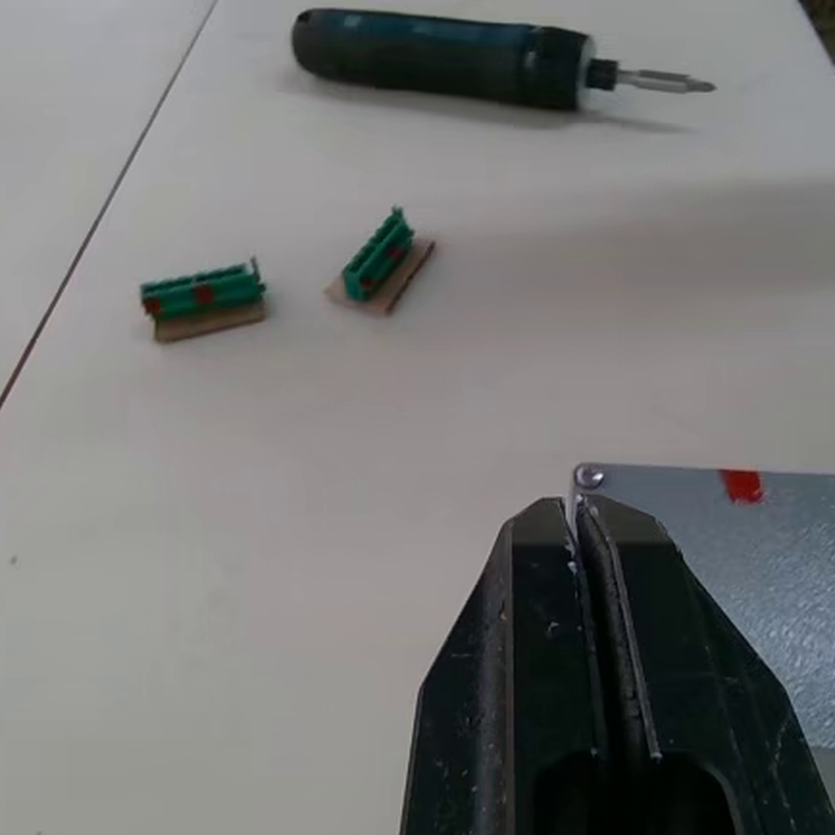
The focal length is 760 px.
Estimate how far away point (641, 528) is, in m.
0.080
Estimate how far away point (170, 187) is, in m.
0.369
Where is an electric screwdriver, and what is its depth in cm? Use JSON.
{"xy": [505, 62], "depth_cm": 37.5}
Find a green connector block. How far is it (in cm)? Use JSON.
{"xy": [368, 270], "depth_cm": 30.2}
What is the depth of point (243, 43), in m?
0.464
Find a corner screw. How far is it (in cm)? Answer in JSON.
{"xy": [589, 476], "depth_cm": 18.9}
